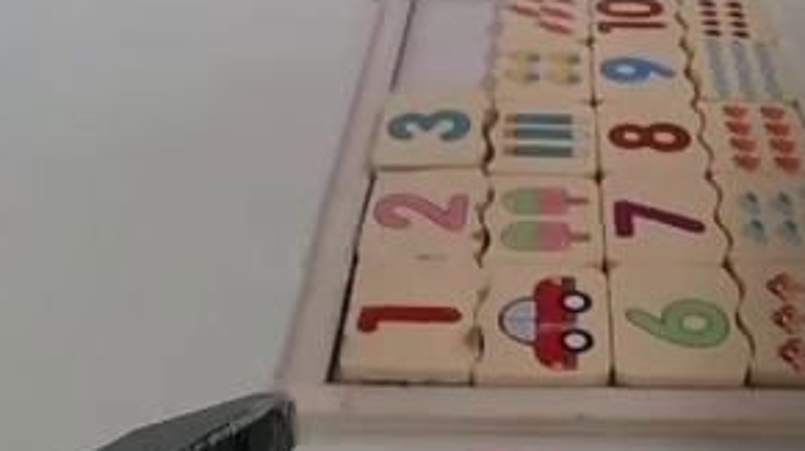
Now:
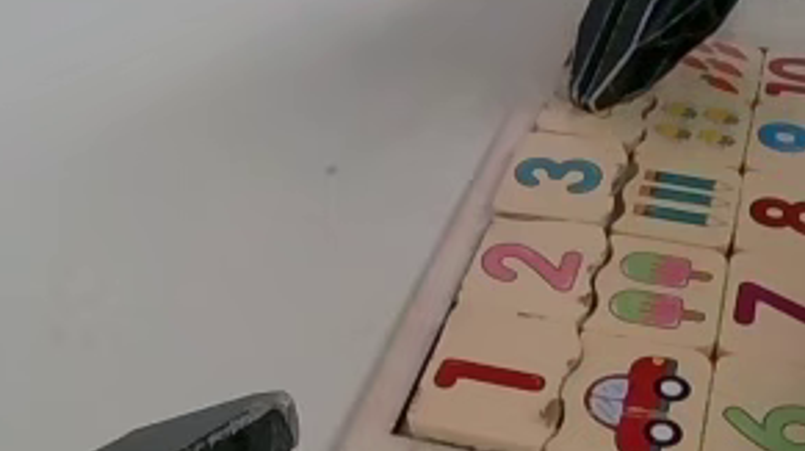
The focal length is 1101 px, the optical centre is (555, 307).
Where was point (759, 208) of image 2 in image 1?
[617, 135]
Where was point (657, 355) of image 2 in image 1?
[554, 275]
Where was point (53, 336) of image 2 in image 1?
out of view
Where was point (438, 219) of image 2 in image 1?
[318, 186]
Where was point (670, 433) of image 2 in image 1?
[583, 340]
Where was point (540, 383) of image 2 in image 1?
[456, 314]
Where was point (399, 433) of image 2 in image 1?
[333, 380]
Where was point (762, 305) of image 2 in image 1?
[638, 219]
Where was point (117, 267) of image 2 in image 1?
[8, 275]
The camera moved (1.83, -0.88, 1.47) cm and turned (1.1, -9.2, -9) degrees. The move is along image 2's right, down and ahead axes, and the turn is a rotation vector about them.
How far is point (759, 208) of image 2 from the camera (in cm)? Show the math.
Match in image 1: (617, 135)
Lens distortion: small
With the camera's turn undone = (617, 135) rotated by (-1.1, 9.2, 9) degrees = (822, 179)
Parallax in x = 822 - 759 = 63 px
Pixels from centre = 822 - 555 = 267 px
Depth = (focal length * move right - pixels from centre * move ahead) / parallax = (1101 * 1.83 - 267 * 1.47) / 63 = (2014.83 - 392.49) / 63 = 1622.34 / 63 = 25.8 cm
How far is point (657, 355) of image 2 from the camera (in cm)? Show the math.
Match in image 1: (554, 275)
Lens distortion: small
With the camera's turn undone = (554, 275) rotated by (-1.1, 9.2, 9) degrees = (735, 310)
Parallax in x = 735 - 657 = 78 px
Pixels from centre = 735 - 555 = 180 px
Depth = (focal length * move right - pixels from centre * move ahead) / parallax = (1101 * 1.83 - 180 * 1.47) / 78 = (2014.83 - 264.6) / 78 = 1750.23 / 78 = 22.4 cm
